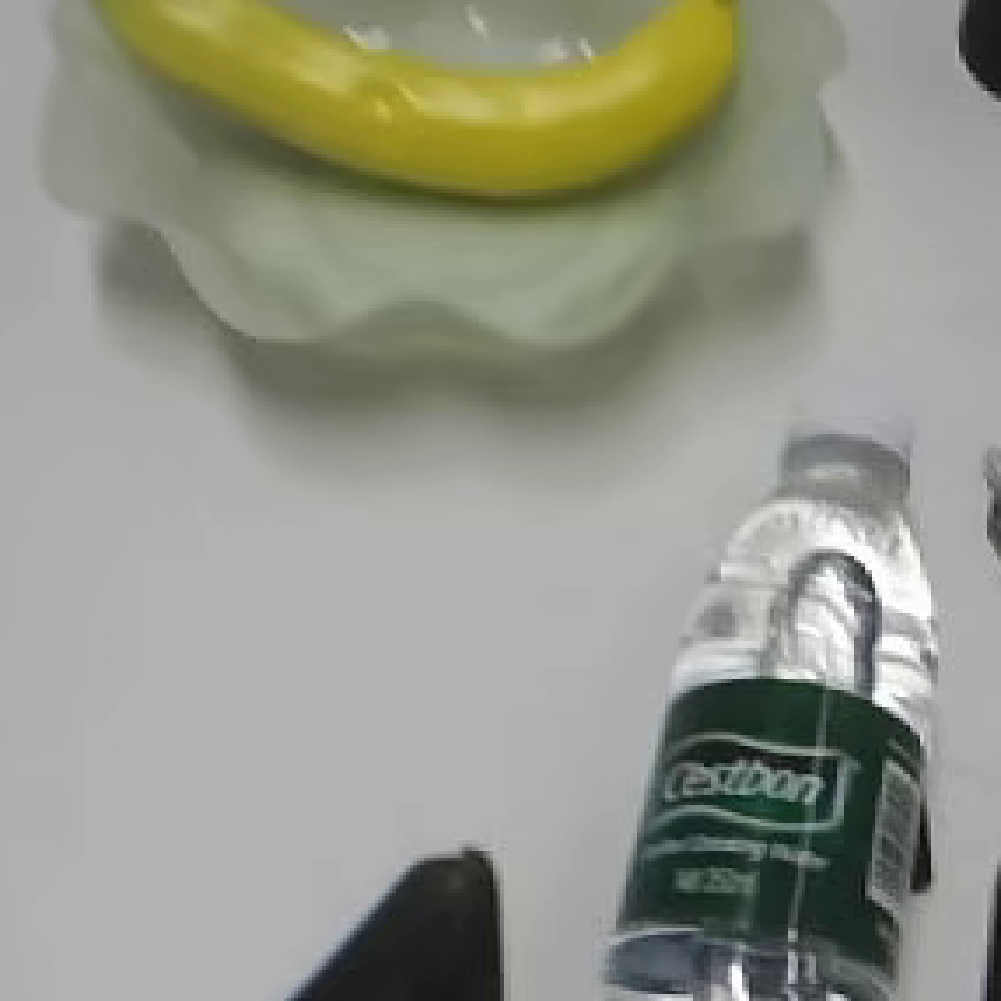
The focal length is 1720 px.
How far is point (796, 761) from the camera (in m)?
0.35
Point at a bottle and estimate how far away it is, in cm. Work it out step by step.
Position in the image: (792, 796)
Edges: (656, 763), (927, 819)
Size in pixels = sqrt((927 - 656)**2 + (819 - 763)**2) = 277 px
Physical size ~ 5.8 cm
Depth = focal length * physical size / size in pixels = 1720 * 5.8 / 277 = 36.0 cm
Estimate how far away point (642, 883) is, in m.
0.35
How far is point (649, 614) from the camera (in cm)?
43.0
